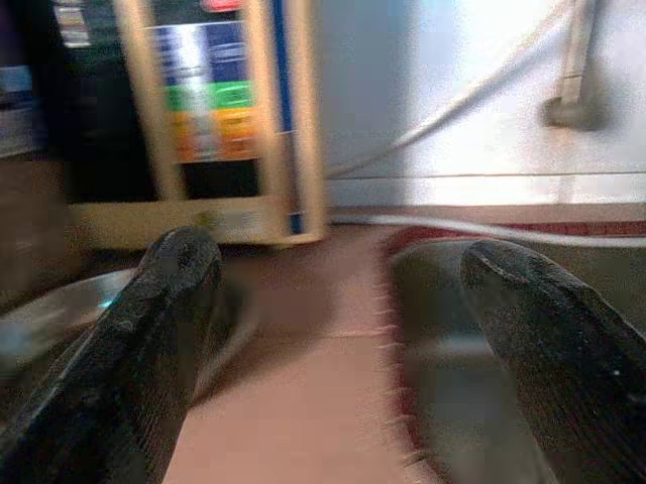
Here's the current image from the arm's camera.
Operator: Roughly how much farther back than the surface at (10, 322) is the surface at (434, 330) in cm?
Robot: The surface at (434, 330) is 20.9cm farther back.
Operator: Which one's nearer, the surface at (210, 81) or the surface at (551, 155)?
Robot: Closer: the surface at (210, 81)
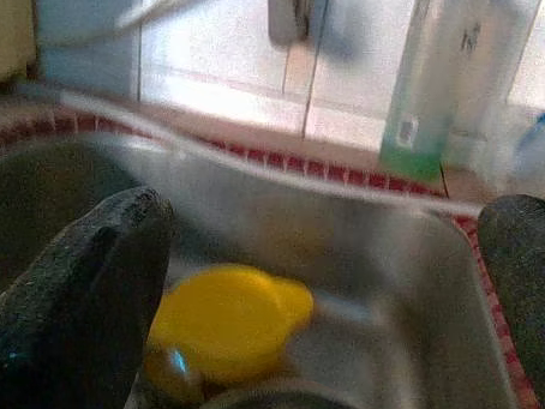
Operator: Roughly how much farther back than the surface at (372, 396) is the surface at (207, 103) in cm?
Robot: The surface at (207, 103) is 12.8cm farther back.
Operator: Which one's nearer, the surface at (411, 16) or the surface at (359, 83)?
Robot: Closer: the surface at (411, 16)
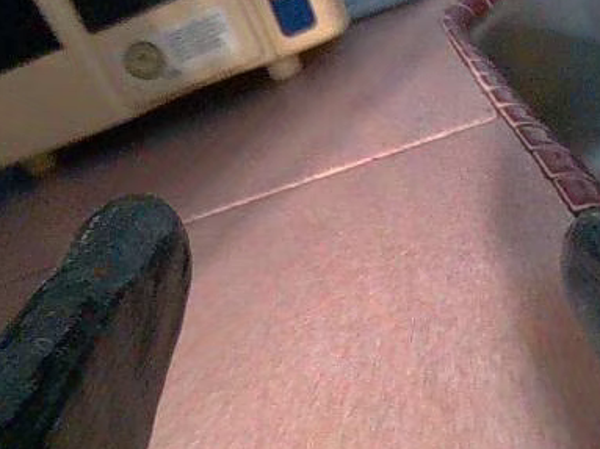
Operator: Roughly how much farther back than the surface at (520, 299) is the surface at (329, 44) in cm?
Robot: The surface at (329, 44) is 24.0cm farther back.
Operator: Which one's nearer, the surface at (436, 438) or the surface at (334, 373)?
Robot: Closer: the surface at (436, 438)
